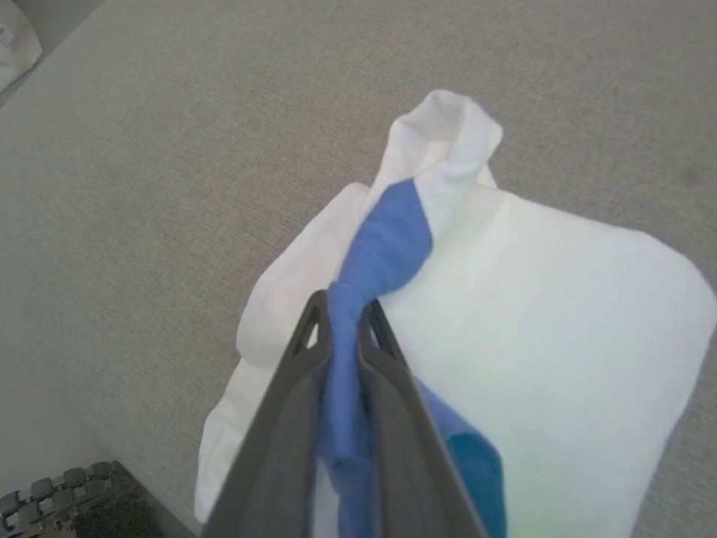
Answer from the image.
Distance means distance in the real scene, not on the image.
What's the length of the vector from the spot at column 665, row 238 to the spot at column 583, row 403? 9.5 centimeters
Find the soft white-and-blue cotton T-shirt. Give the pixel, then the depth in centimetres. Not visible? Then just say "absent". column 562, row 313, 17.2 centimeters
